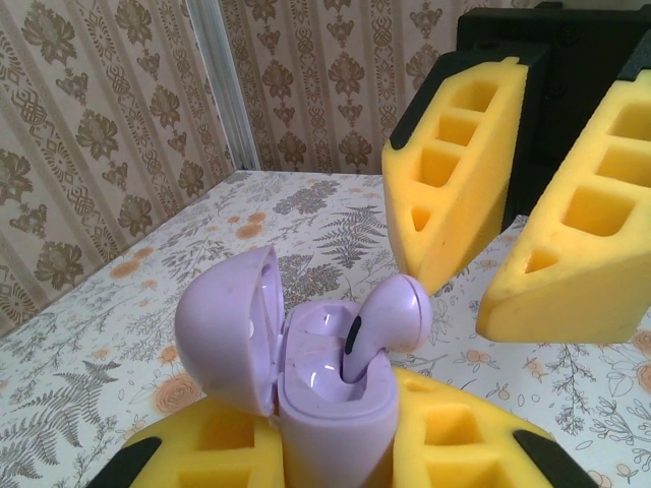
Checking pixel (55, 362) against pixel (21, 295), the farther from the camera turns out to be pixel (21, 295).
Measured point to point, pixel (37, 444) and pixel (55, 362) are ten centimetres apart.
Between pixel (467, 52) and pixel (37, 444), the greater distance from the camera belongs to pixel (37, 444).
Pixel (2, 326) is at a depth of fifty centimetres.
Pixel (608, 118) lies at roughly eight centimetres from the camera.
The estimated depth of pixel (372, 384) from the camera is seven centimetres.
Pixel (467, 52) and pixel (2, 326) sit about sixty-two centimetres from each other.
